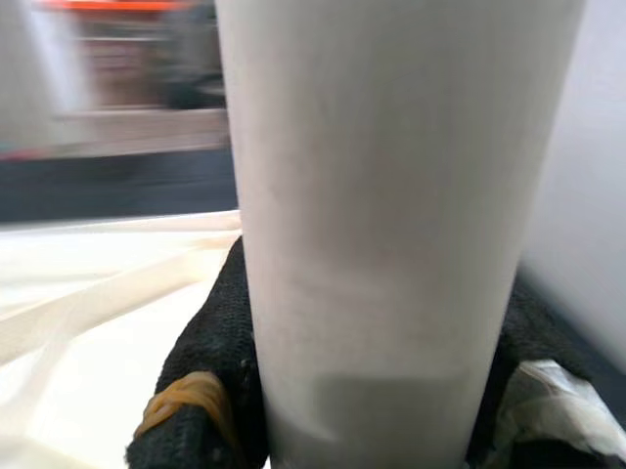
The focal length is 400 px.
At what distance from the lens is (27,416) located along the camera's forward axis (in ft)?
0.677

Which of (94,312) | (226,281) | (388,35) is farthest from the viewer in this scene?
(94,312)

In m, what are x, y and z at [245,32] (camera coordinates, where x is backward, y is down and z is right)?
(-0.053, -0.026, -0.009)

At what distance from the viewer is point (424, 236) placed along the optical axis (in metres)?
0.056

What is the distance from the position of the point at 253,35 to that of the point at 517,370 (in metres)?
0.064

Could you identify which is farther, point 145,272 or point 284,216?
point 145,272

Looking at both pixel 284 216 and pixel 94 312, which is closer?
pixel 284 216

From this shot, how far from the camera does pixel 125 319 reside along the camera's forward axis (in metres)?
0.270

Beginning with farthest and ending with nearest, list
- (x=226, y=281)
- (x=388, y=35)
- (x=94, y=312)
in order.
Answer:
(x=94, y=312)
(x=226, y=281)
(x=388, y=35)

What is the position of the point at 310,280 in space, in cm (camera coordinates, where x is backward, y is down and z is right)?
(-6.1, 0.8, 0.0)

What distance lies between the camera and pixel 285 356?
0.193ft

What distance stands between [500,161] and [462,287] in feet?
0.064

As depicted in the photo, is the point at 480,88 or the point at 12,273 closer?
the point at 480,88

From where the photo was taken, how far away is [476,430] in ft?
0.212

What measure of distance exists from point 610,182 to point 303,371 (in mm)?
369

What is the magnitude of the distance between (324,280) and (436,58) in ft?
0.112

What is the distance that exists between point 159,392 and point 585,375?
69 millimetres

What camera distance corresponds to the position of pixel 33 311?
268mm

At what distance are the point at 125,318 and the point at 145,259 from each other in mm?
54

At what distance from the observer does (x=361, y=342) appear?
0.198 feet

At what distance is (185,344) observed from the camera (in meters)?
0.061

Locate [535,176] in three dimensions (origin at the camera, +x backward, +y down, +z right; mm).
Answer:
(-60, -8, 34)

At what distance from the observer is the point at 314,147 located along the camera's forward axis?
5.4 cm
